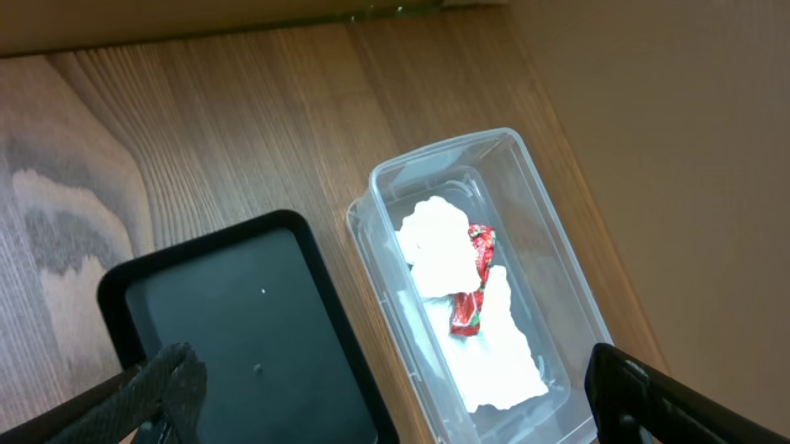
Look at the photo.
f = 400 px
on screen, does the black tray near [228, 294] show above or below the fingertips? above
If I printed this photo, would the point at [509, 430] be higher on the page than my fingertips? no
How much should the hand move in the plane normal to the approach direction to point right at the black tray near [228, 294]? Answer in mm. 165 mm left, 165 mm down
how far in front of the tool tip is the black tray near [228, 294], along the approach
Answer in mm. 252 mm
